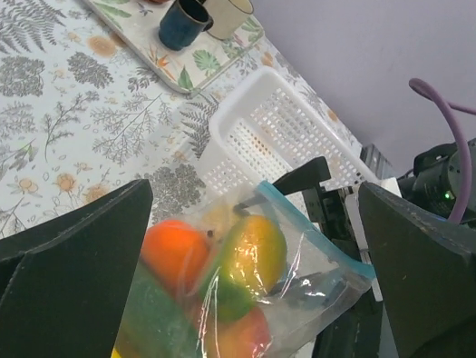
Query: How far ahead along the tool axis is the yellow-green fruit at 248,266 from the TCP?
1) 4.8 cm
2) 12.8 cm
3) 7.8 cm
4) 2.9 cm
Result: 4
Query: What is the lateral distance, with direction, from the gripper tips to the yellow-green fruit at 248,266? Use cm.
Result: left 0.5 cm
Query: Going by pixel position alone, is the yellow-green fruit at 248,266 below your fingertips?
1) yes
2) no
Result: 1
